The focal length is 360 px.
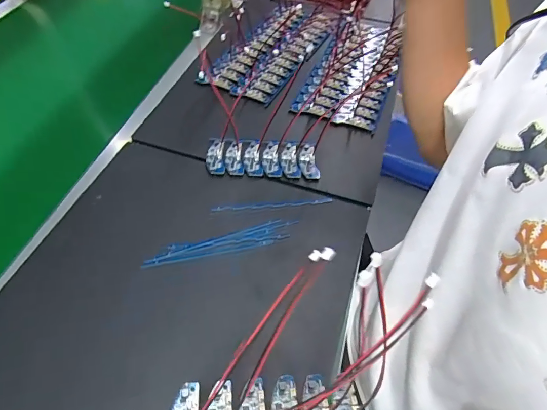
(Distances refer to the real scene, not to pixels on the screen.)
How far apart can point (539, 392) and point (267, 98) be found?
49.5 cm

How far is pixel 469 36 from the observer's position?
0.380 meters

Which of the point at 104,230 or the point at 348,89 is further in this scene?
the point at 348,89

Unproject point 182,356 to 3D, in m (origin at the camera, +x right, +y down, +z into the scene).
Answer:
(-0.094, 0.157, 0.368)

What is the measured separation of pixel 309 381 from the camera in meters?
0.306

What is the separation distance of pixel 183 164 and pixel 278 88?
21.8cm

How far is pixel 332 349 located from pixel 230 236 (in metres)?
0.173

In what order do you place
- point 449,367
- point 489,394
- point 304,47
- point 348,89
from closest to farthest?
point 489,394
point 449,367
point 348,89
point 304,47

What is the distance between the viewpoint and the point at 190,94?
1.960 ft

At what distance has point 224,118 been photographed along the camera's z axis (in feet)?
1.874

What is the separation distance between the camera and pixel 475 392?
32.0 centimetres

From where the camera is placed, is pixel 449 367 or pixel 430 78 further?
pixel 430 78

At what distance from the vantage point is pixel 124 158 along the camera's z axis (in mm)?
506

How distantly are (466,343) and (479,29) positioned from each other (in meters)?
0.319

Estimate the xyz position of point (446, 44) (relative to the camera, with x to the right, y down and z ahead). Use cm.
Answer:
(18.6, -17.3, 38.2)

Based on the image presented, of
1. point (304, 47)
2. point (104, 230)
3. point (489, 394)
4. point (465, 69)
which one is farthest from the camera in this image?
point (304, 47)

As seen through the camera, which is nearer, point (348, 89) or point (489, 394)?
point (489, 394)

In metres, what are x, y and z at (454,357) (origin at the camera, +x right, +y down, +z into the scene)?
(0.177, 0.150, 0.349)

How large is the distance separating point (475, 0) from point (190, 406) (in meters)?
0.456

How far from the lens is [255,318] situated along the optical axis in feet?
1.247

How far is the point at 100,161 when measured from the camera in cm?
51.5

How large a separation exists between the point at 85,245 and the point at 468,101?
18.40 inches

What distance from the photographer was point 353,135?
0.550 m
